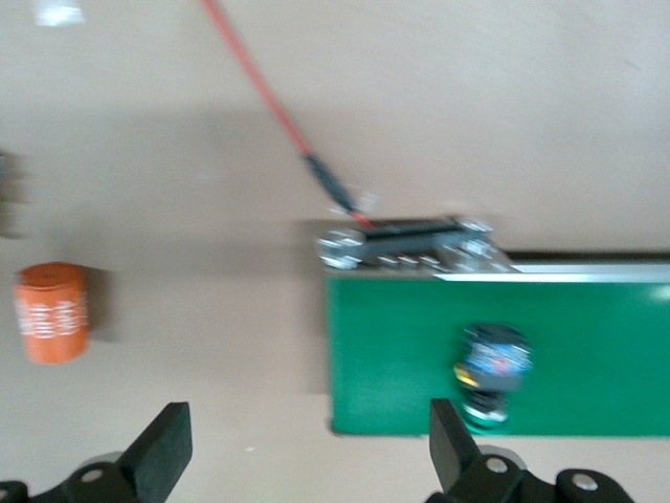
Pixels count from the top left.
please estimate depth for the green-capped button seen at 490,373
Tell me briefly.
30.1 cm, roughly.

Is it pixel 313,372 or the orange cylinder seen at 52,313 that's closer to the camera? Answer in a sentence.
The orange cylinder seen at 52,313 is the nearer one.

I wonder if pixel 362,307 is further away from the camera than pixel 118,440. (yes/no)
no

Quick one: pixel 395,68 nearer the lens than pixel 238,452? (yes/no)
yes

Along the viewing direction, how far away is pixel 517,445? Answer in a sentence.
Pixel 517,445 sits about 44.0 cm away.

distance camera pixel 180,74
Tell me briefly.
29.4 cm or so.

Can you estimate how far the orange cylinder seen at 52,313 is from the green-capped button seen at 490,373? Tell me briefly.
About 35.6 cm, straight-line.

